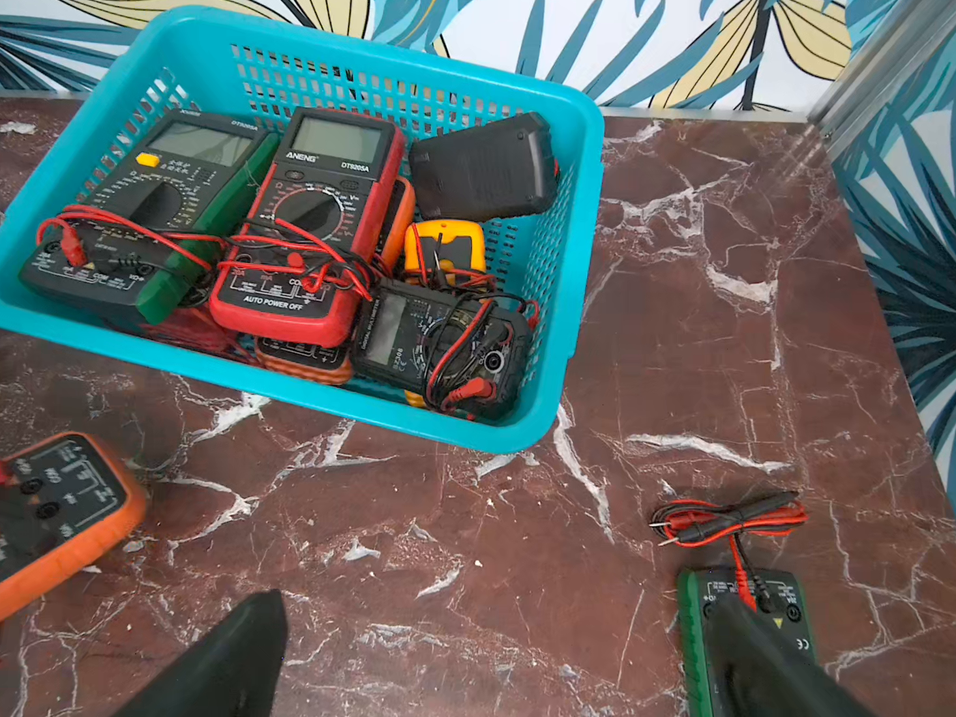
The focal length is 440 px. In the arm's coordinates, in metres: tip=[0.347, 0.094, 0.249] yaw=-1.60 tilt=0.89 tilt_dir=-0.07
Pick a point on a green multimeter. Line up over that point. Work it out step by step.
Green multimeter: pixel (702, 585)
Going straight down, the gripper lands at: (473, 588)
Offset right in the picture ~ 0.153 m
Offset up in the picture ~ 0.004 m
Picture right, in the arm's axes = (cos(yaw), sin(yaw)) = (cos(-1.60), sin(-1.60)) = (-0.029, -1.000)
Picture up, in the arm's axes = (-sin(yaw), cos(yaw)) = (1.000, -0.029)
Move = offset right * picture right + offset up * picture up = 0.153 * (-0.029, -1.000) + 0.004 * (1.000, -0.029) = (0.000, -0.153) m
Goal = tip + move = (0.347, 0.094) + (0.000, -0.153) = (0.347, -0.059) m
Length of the move = sqrt(0.000**2 + (-0.153)**2) = 0.153 m
Already lined up (within 0.02 m)? 0.153 >= 0.02, so no
